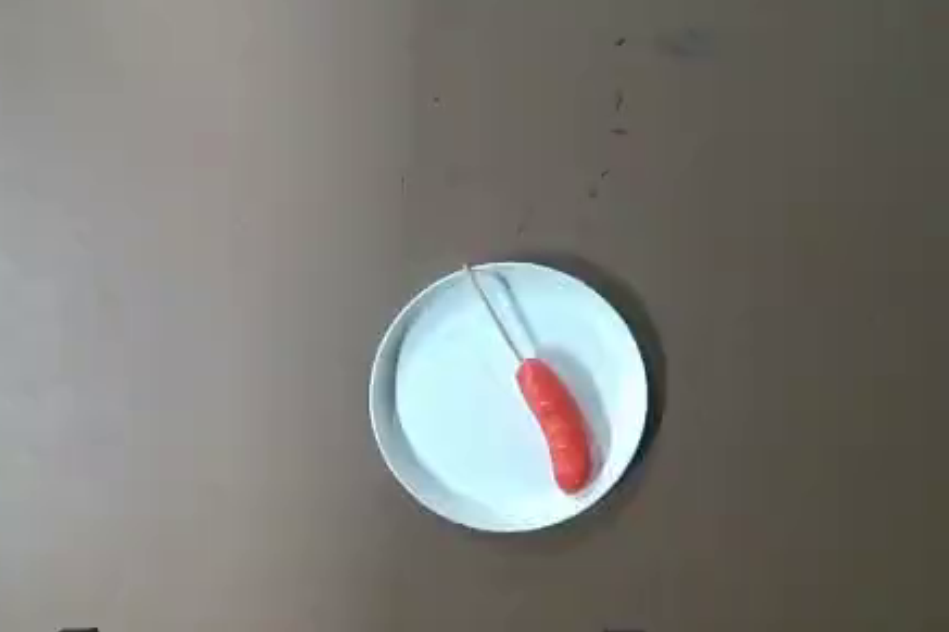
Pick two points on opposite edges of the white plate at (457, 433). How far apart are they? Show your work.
Physical span ≈ 18.3 cm
Edge pixels: (370, 397), (646, 397)
Span in the image = 646 − 370 = 276 px
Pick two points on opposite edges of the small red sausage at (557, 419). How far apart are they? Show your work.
Physical span ≈ 9.2 cm
Edge pixels: (533, 358), (584, 486)
Span in the image = √((584 − 533)² + (486 − 358)²) = 138 px
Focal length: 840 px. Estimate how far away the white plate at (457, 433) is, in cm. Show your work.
Distance from the camera = focal length × physical span ÷ span in the image = 840 × 18.3 ÷ 276 = 55.7 cm
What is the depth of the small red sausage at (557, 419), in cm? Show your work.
Distance from the camera = focal length × physical span ÷ span in the image = 840 × 9.2 ÷ 138 = 56.0 cm
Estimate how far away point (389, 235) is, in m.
0.563
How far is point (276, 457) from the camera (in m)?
0.595
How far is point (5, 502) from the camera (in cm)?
61.9
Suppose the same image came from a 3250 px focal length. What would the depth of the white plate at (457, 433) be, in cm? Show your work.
Distance from the camera = focal length × physical span ÷ span in the image = 3250 × 18.3 ÷ 276 = 215.5 cm
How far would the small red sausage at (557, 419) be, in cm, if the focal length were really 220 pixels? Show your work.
Distance from the camera = focal length × physical span ÷ span in the image = 220 × 9.2 ÷ 138 = 14.7 cm
